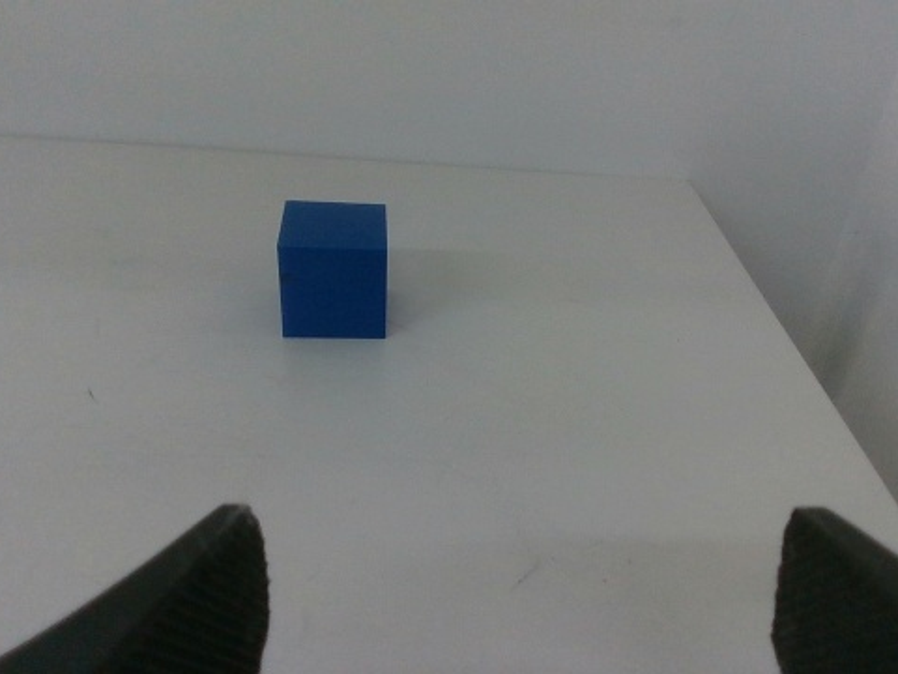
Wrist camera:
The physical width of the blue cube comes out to 5.1 cm.
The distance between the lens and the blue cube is 40.9 cm.
